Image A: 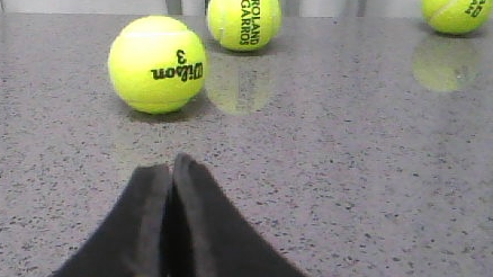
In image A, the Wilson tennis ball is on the left.
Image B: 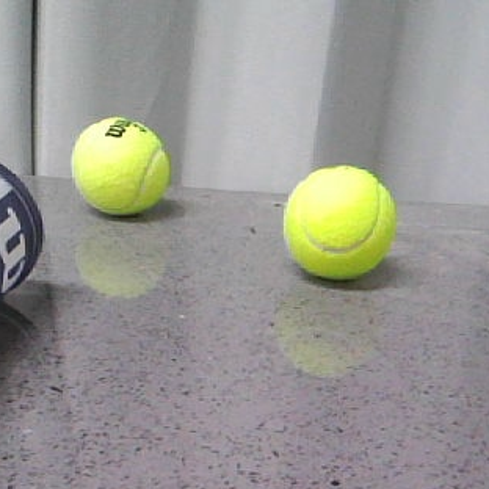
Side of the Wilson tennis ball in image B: right.
